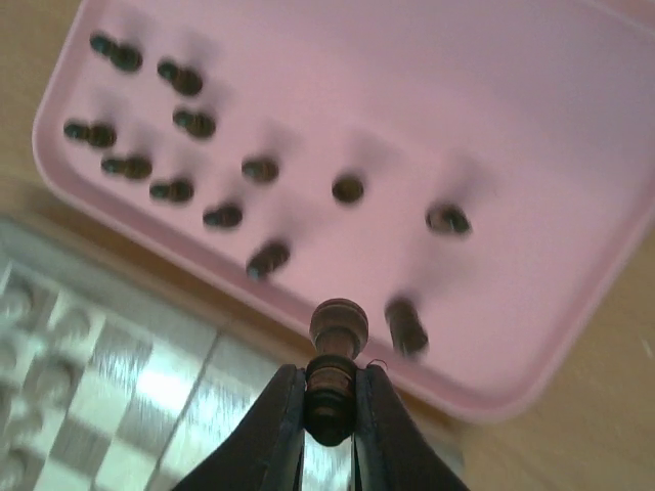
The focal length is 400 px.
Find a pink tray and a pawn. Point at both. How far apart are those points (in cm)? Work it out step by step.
Pink tray: at (504, 107), depth ≈ 20.3 cm
Pawn: at (185, 81), depth ≈ 20.2 cm
Gap across the image ≈ 16.2 cm
Depth gap = 20.3 − 20.2 = 0.1 cm
Total distance = √(gap across the image² + depth gap²) = √(16.2² + 0.1²) = 16.2 cm
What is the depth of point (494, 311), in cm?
21.5
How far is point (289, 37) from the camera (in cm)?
20.9
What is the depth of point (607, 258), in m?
0.204
